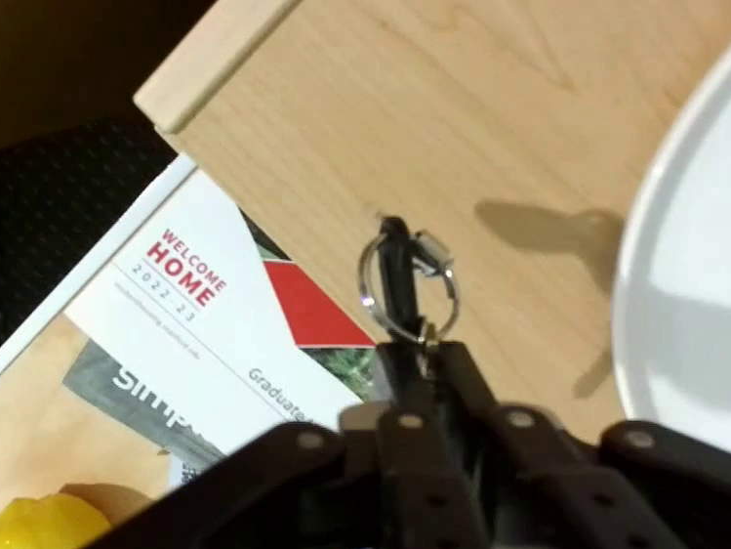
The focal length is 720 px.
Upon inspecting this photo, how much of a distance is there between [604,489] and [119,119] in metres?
0.994

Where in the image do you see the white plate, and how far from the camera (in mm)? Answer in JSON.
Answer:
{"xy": [707, 267], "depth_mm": 263}

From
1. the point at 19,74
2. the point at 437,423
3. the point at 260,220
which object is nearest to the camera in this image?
the point at 437,423

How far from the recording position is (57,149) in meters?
1.002

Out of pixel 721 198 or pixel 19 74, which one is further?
pixel 19 74

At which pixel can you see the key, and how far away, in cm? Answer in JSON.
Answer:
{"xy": [397, 275], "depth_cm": 17.1}

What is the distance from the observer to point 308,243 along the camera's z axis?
0.267 meters

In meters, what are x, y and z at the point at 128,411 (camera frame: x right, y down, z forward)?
(-0.112, 0.065, 0.328)

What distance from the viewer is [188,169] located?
0.970 feet

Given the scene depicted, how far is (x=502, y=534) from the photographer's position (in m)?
0.121

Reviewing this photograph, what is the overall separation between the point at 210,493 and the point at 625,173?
201mm

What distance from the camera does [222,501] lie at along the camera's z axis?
3.95 inches

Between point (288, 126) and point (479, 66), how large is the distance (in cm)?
6.7

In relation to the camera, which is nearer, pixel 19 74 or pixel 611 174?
pixel 611 174

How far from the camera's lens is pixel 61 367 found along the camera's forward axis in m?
0.325

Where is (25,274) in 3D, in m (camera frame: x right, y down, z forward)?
(-0.519, -0.001, 1.055)

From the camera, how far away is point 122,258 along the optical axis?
30.0 centimetres

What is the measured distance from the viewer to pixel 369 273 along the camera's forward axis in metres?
0.180

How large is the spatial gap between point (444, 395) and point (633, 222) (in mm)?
130
